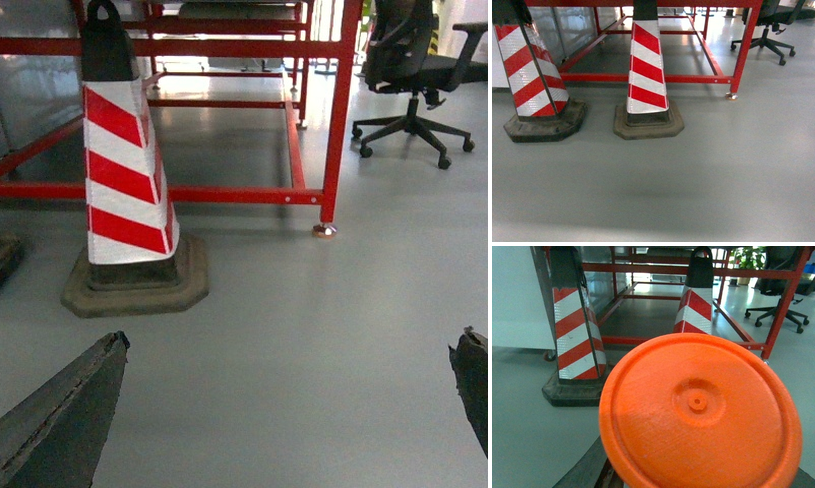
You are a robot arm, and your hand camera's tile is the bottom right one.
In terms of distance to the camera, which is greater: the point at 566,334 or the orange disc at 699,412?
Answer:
The point at 566,334
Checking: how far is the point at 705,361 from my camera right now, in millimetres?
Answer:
65 millimetres
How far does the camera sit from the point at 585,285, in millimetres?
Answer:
843 millimetres
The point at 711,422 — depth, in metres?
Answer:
0.065 metres
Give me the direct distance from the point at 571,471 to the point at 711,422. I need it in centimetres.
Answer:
4.8 centimetres
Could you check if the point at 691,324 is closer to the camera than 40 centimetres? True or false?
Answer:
False
